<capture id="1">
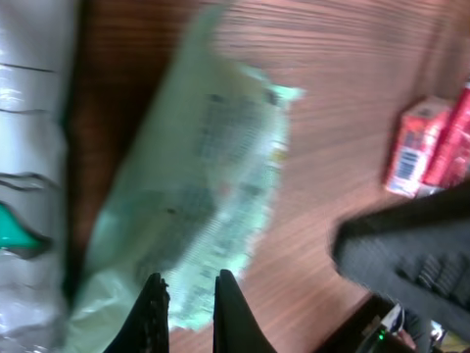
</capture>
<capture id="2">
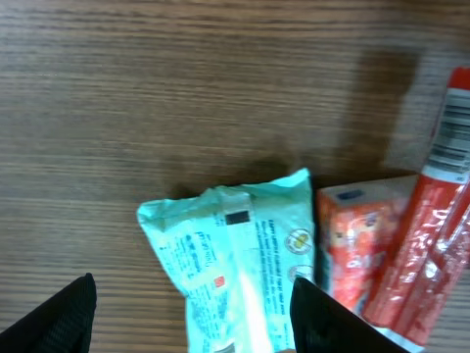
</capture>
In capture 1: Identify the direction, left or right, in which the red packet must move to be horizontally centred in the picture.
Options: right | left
left
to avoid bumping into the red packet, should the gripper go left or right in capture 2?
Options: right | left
left
